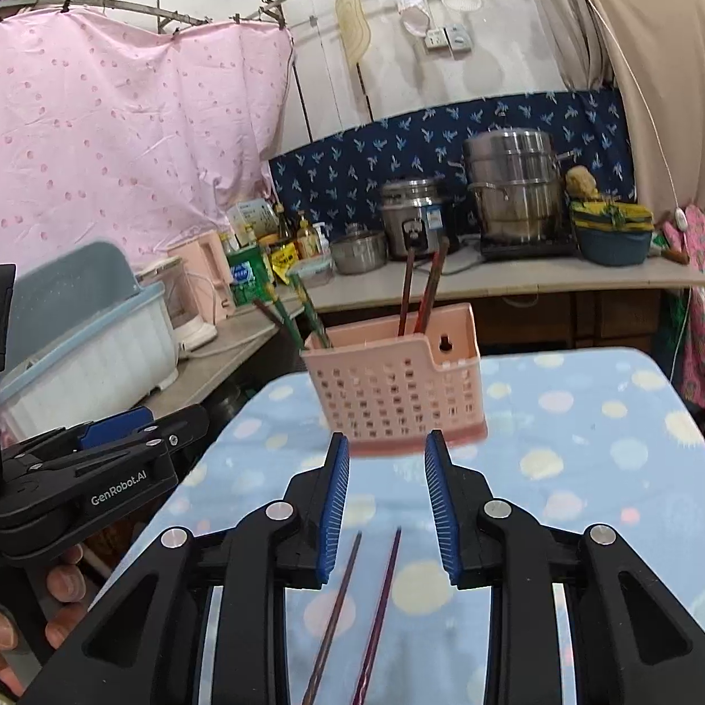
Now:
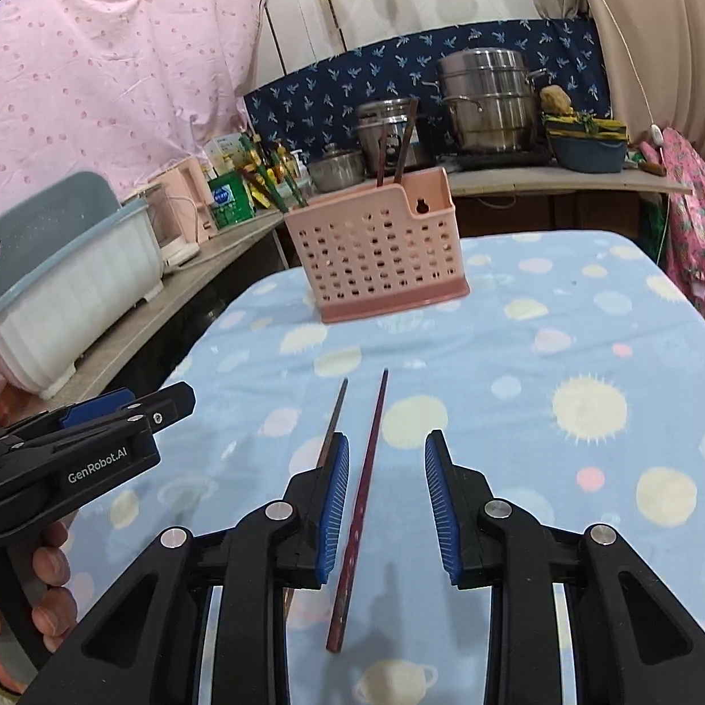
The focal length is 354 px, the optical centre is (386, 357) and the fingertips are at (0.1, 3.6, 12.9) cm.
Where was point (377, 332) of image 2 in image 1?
[392, 480]
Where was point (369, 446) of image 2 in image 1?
[382, 598]
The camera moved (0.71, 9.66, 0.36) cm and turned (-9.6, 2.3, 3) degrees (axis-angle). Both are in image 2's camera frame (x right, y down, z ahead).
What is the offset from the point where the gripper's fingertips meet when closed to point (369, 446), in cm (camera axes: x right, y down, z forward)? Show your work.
Match in image 1: (382, 598)
Lens distortion: too large to triangulate
Depth by eye: about 26.4 cm
Right of the camera: about -1.2 cm
Down from the camera: about 6.8 cm
From the fingertips = (right, down, depth) - fingertips = (-1.2, 6.8, 26.4) - (0.1, 3.6, 12.9) = (-1.3, 3.2, 13.5) cm
Between the fingers? no
